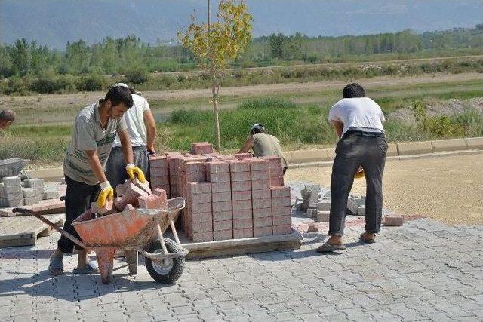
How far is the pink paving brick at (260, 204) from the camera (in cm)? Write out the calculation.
Endpoints: (252, 204), (271, 202)
True size ≈ 19.1 cm
Size in the image = √((271 − 252)² + (204 − 202)²) = 19 px
Focal length ≈ 930 px
Distance = focal length × true size ÷ size in the image = 930 × 19.1 ÷ 19 = 934.9 cm
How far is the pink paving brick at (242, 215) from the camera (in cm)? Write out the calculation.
Endpoints: (232, 215), (252, 213)
True size ≈ 19.2 cm
Size in the image = √((252 − 232)² + (215 − 213)²) = 20 px
Distance = focal length × true size ÷ size in the image = 930 × 19.2 ÷ 20 = 892.8 cm
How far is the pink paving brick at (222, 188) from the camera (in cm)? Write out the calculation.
Endpoints: (211, 187), (230, 187)
True size ≈ 18.9 cm
Size in the image = 230 − 211 = 19 px
Distance = focal length × true size ÷ size in the image = 930 × 18.9 ÷ 19 = 925.1 cm
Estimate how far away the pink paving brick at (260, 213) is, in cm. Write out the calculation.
Endpoints: (252, 213), (271, 212)
True size ≈ 19.0 cm
Size in the image = √((271 − 252)² + (213 − 212)²) = 19 px
Distance = focal length × true size ÷ size in the image = 930 × 19.0 ÷ 19 = 930.0 cm
